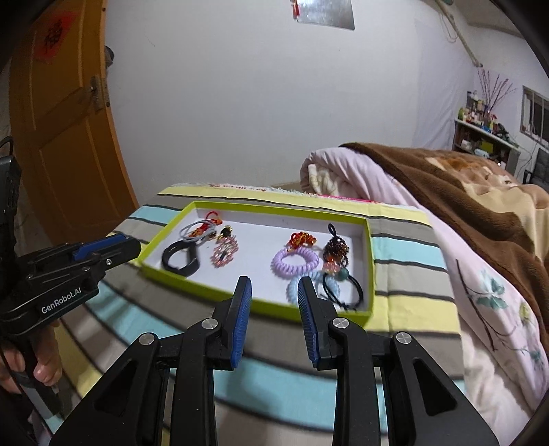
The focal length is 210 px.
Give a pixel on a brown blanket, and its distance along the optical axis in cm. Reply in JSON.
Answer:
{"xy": [446, 192], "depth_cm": 41.3}

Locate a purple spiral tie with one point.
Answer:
(295, 262)

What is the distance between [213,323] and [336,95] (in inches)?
55.67

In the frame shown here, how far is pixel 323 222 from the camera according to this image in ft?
0.96

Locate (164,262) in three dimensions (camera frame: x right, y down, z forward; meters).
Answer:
(-0.144, 0.042, 0.252)

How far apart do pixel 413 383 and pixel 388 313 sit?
0.17 m

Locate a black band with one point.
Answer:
(187, 269)

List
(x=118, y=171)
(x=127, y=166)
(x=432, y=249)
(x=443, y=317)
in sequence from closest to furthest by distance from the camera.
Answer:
(x=443, y=317) → (x=432, y=249) → (x=118, y=171) → (x=127, y=166)

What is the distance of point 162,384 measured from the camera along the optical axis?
2.17 inches

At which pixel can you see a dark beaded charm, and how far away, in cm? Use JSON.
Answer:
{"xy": [336, 249], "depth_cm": 24.9}

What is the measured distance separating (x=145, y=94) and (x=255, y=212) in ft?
3.83

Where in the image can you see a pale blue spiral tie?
[295,286]

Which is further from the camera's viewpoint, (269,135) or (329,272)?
(269,135)

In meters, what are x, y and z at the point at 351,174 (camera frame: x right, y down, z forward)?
(0.210, -0.150, 0.528)

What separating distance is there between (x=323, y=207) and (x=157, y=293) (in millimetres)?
287

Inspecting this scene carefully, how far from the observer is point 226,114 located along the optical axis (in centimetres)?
105.9

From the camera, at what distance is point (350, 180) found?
21.04 inches

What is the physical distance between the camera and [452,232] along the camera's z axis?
330mm

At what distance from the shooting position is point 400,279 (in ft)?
0.71

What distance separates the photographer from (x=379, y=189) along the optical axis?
45.4cm

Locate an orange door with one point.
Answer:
[62,137]

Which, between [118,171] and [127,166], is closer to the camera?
[118,171]

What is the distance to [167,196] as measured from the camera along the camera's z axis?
0.44 meters
